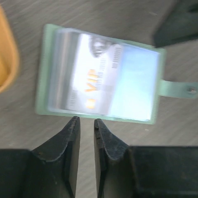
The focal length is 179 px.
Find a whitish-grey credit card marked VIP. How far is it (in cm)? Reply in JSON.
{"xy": [95, 78], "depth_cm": 20.5}
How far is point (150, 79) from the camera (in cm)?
23.7
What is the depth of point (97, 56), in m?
0.204
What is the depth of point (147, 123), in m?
0.248
